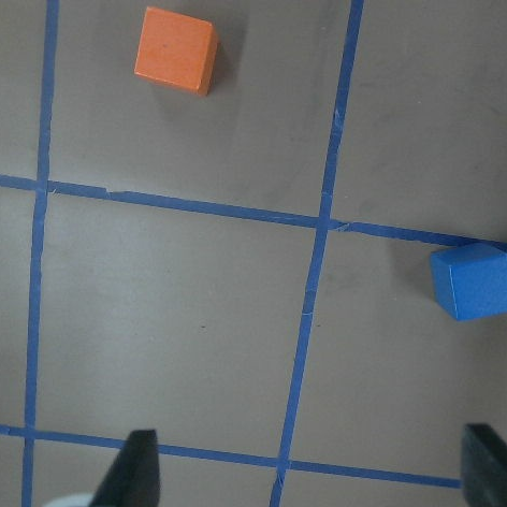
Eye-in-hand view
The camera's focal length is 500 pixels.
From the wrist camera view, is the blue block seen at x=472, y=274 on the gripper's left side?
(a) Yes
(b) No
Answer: b
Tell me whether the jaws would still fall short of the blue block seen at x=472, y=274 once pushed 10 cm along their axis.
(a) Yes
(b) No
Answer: a
